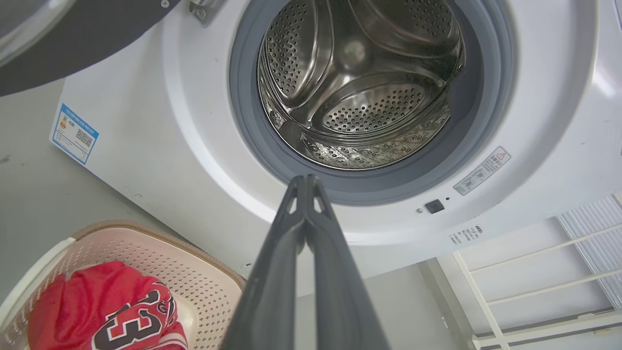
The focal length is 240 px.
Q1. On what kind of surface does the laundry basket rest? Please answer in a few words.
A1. A plain grey floor

Q2. If I'm looking through this camera, how far away is the spot at pixel (334,178)? Tell me briefly.
A2. Looks like 42.3 centimeters.

Q3. When you look at this photo, can you tell me which of the two, the point at (97,311) or the cream basket at (199,271), is positioned farther away from the camera that took it? Tell me briefly.
A3. Farther: the cream basket

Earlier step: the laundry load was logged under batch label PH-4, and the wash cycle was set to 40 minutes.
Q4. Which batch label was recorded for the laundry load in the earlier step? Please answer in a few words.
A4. Batch label PH-4

Q5. If you measured from the camera, would the spot at pixel (487,78) or the spot at pixel (381,255) be closer? Answer in a sentence.
A5. The spot at pixel (487,78) is closer to the camera.

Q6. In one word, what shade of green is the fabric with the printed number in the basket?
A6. Red

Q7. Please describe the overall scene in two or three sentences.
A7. A white front-loading washing machine stands with its door open, showing an empty perforated metal drum. A light-coloured perforated basket holding red fabric with a printed number sits on the floor in front of it. The dark jaws of a gripper extend into the view from the bottom edge, and a white rack is visible at the right.

